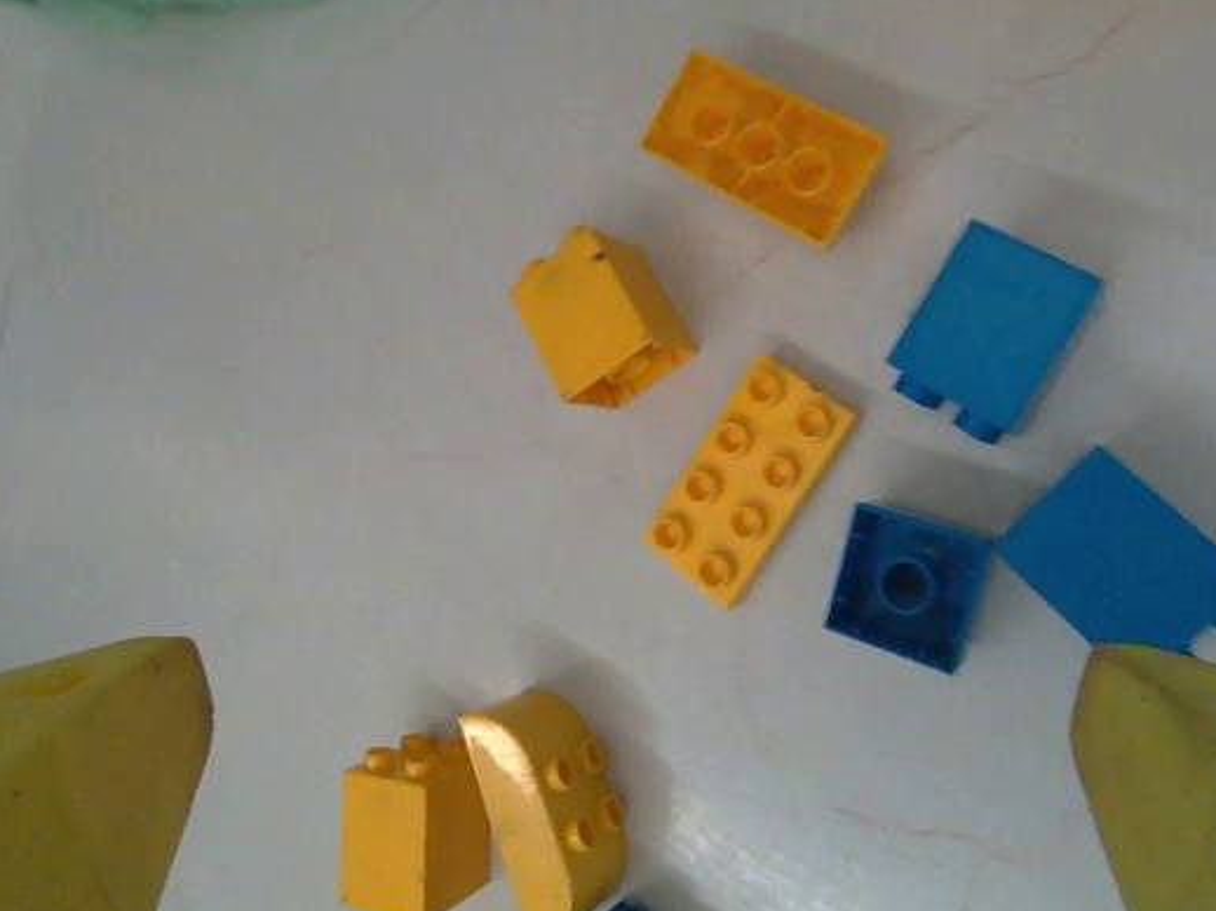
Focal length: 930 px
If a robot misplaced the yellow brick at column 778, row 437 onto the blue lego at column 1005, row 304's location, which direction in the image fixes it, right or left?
left

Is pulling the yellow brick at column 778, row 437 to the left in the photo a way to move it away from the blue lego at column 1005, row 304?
yes

